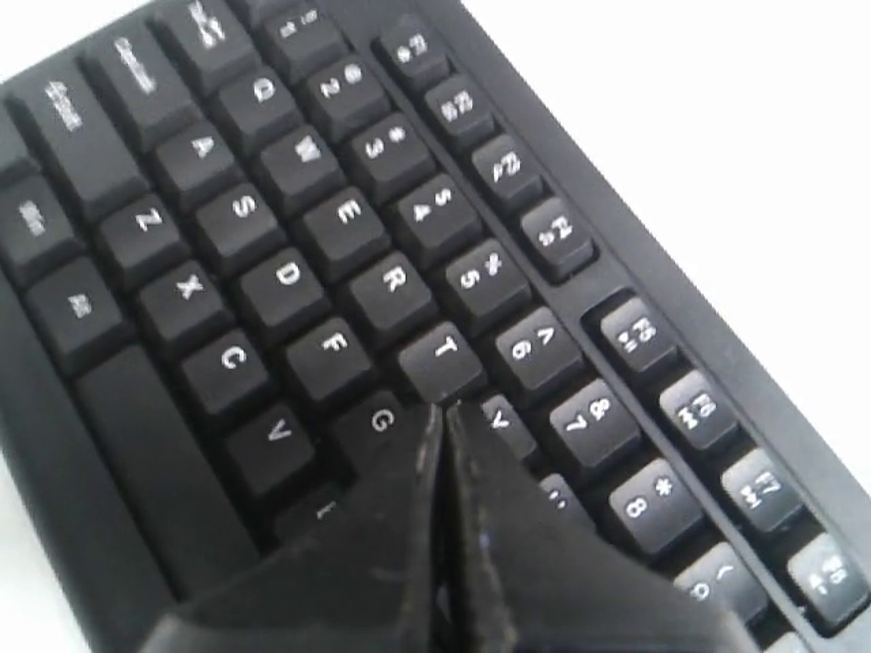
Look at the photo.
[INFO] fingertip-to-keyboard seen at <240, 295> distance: 6.1cm.
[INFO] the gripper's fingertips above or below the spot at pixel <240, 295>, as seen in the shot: Below.
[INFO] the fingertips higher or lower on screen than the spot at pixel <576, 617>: Higher.
